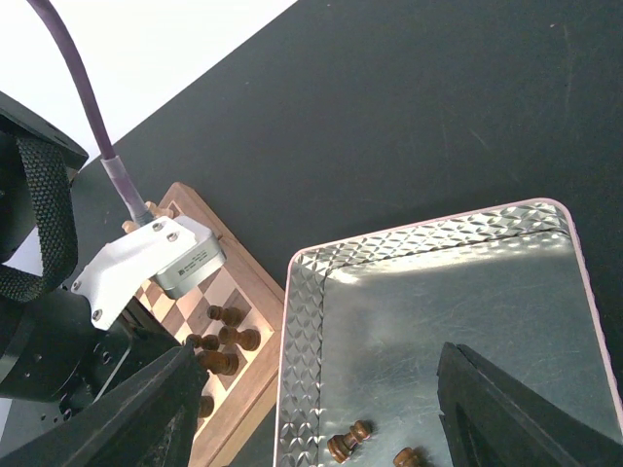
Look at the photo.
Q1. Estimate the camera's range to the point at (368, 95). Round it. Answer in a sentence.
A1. The point at (368, 95) has a depth from the camera of 35 centimeters.

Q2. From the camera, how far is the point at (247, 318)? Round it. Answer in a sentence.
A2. The distance from the camera to the point at (247, 318) comes out to 31 centimeters.

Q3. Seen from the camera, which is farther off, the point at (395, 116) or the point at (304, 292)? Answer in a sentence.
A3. When the point at (395, 116) and the point at (304, 292) are compared by camera distance, the farther is the point at (395, 116).

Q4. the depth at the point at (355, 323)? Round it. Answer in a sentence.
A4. Along the camera's viewing axis, the point at (355, 323) is 27 centimeters out.

